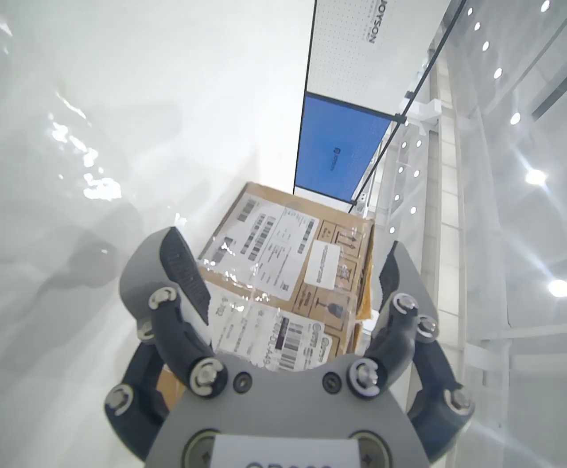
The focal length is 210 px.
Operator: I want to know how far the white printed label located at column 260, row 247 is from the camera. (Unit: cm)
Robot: 22.3 cm
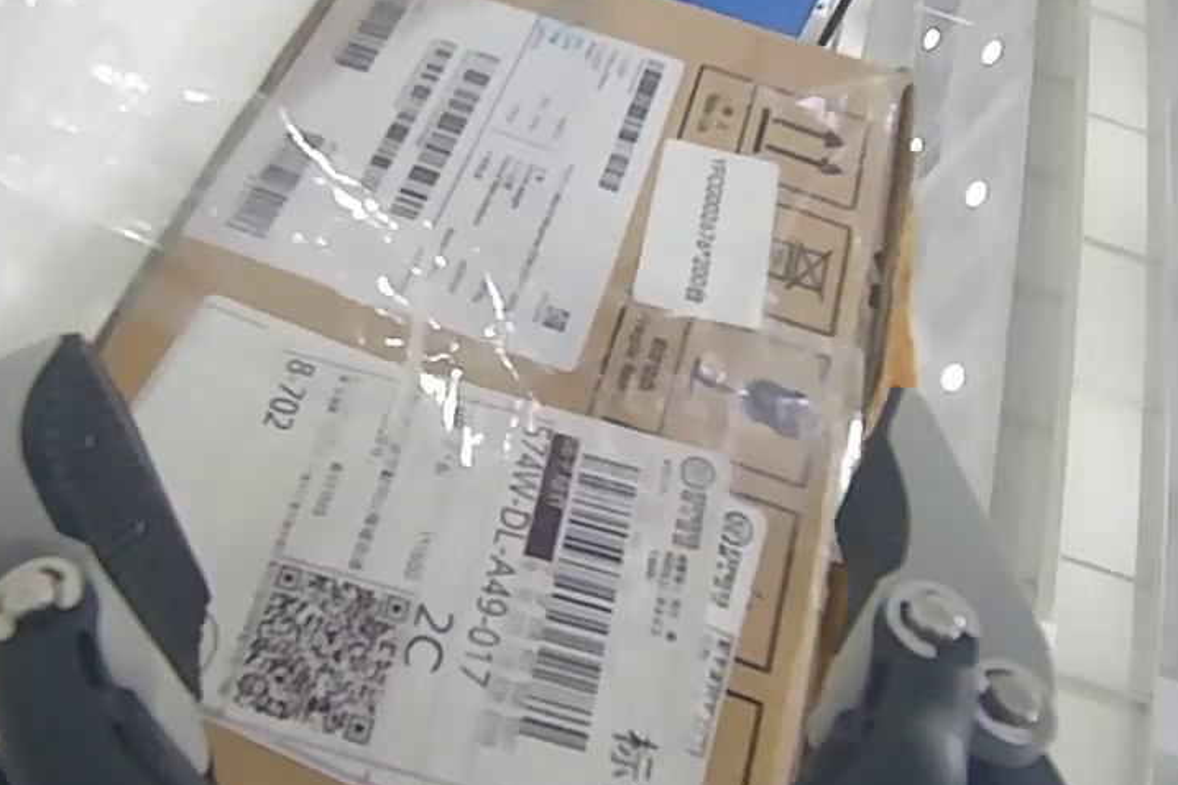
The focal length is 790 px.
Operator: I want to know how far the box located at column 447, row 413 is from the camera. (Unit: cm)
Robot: 16.7 cm
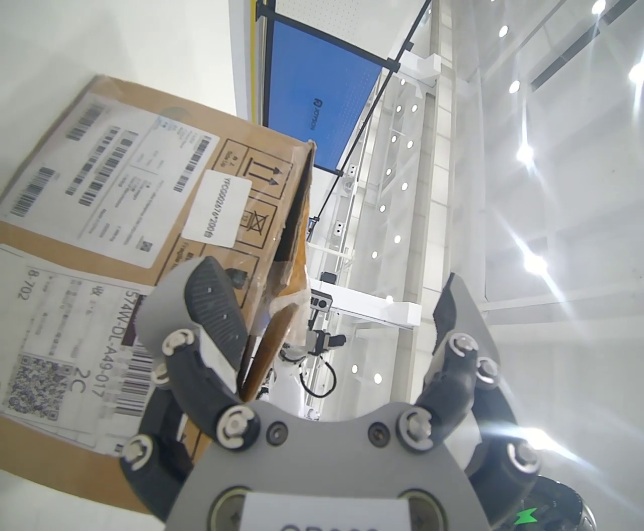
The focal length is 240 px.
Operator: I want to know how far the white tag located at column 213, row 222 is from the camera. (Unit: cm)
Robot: 13.9 cm
